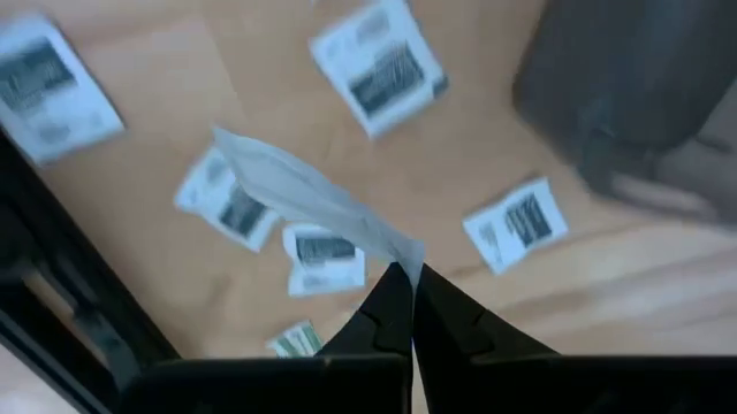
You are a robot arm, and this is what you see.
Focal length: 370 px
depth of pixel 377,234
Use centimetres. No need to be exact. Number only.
10
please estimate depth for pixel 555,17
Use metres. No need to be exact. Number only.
0.18
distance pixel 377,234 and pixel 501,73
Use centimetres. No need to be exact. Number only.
14
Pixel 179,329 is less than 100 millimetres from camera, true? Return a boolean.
False
